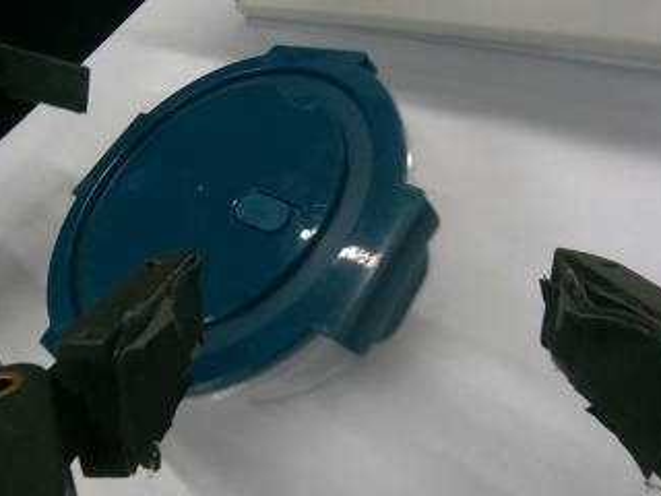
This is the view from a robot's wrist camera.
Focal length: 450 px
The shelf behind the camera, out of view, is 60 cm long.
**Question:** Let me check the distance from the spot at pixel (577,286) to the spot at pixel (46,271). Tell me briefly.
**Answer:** 30.9 centimeters

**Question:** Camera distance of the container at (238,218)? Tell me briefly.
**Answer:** Looks like 14.7 centimeters.

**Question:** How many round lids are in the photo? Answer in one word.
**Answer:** One

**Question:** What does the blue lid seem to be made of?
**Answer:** The blue lid seems to be made of plastic.

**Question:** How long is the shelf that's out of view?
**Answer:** 60 cm long

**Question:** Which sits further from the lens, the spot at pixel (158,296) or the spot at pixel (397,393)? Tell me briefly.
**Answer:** I think the spot at pixel (397,393).

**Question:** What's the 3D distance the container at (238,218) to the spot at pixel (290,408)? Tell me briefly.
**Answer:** I'd say 8.4 centimeters.

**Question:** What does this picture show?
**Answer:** A round container with a blue clip-on lid sits on a white surface, with dark, worn gripper fingers on either side of the view.

